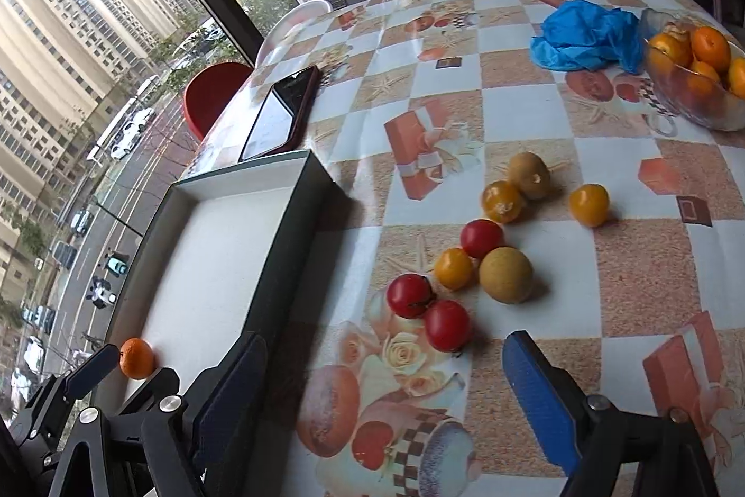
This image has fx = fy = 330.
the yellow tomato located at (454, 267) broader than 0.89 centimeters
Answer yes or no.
Yes
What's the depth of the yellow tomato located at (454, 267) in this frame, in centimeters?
15.8 centimeters or so.
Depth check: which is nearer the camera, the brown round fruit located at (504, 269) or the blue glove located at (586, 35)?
The brown round fruit.
